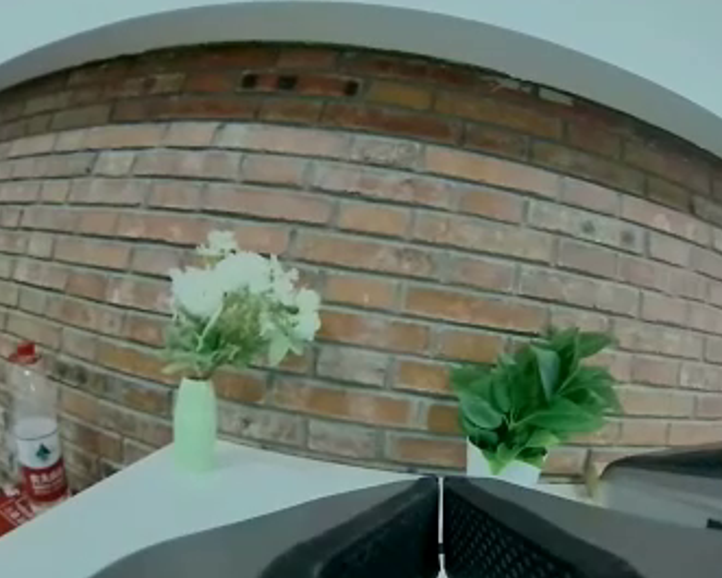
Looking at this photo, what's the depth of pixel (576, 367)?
approx. 35.0 centimeters
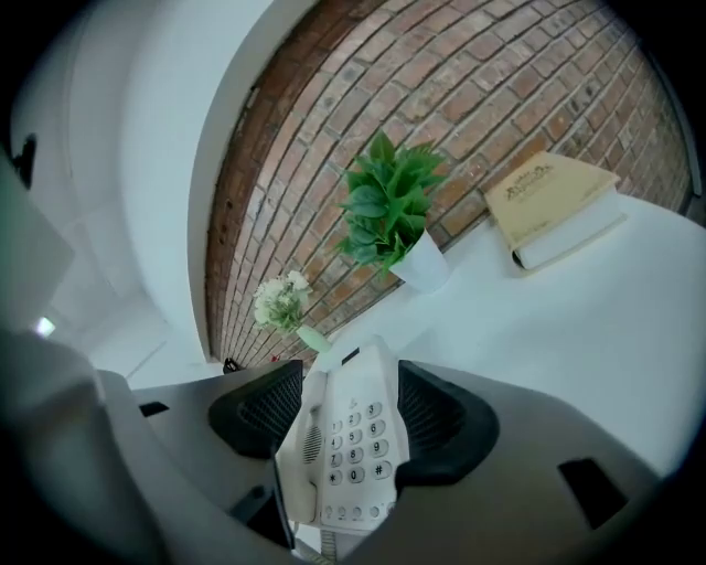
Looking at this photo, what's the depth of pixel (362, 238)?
approx. 29.6 centimeters
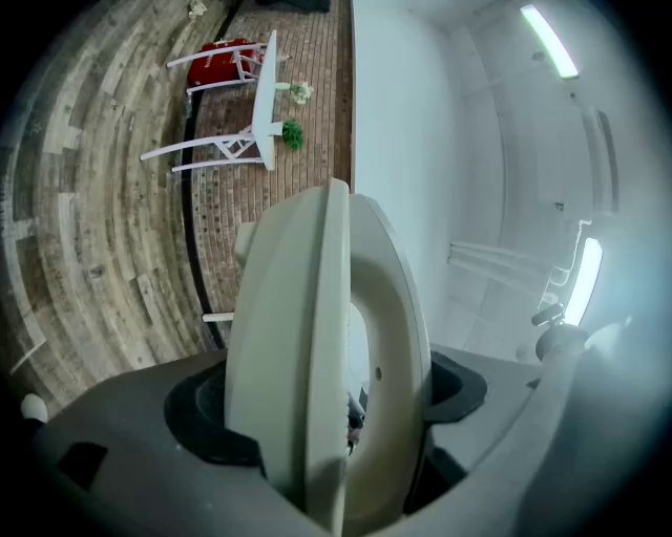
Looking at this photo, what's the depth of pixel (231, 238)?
approx. 115.0 centimeters
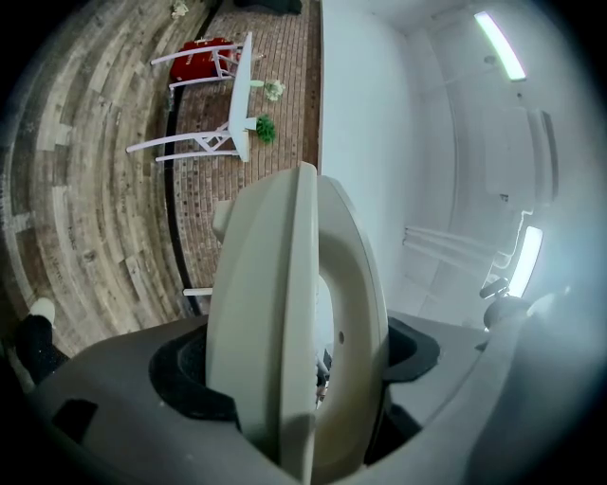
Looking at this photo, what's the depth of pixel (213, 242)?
approx. 122.1 centimeters
